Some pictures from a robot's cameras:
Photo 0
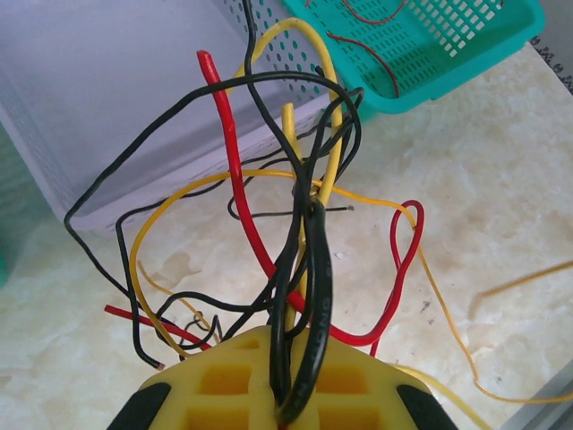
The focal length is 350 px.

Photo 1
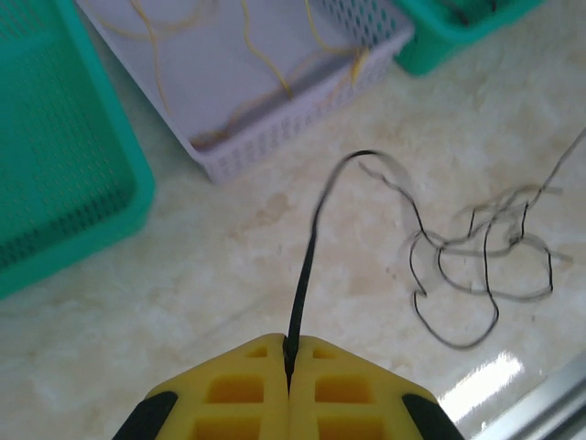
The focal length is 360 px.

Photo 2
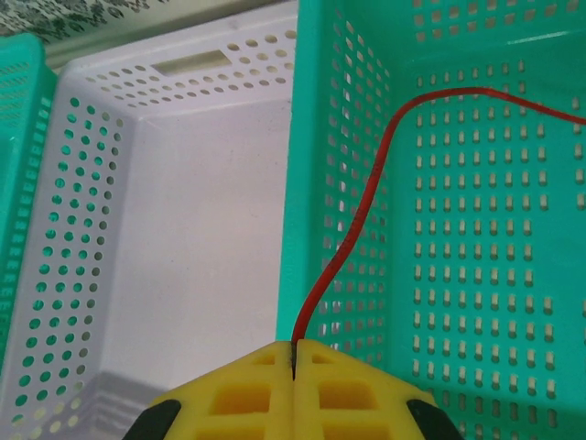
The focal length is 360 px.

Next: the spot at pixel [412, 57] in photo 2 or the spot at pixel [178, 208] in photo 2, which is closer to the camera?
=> I'd say the spot at pixel [412, 57] in photo 2.
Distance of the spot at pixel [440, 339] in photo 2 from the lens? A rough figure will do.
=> Looks like 224 millimeters.
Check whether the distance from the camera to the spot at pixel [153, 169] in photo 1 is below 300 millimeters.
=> No
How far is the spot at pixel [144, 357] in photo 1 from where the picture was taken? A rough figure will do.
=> The spot at pixel [144, 357] in photo 1 sits about 332 millimeters away.
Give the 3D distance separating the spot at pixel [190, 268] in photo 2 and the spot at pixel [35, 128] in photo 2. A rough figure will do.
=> Best guess: 165 millimeters.
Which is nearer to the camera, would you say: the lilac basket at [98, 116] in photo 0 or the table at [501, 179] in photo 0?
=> It's the lilac basket.
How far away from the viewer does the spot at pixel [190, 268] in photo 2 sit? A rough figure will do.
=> It's about 315 millimeters away.
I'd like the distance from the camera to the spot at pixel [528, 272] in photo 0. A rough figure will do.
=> The spot at pixel [528, 272] in photo 0 sits about 389 millimeters away.
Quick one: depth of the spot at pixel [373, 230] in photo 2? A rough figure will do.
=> Its depth is about 222 millimeters.
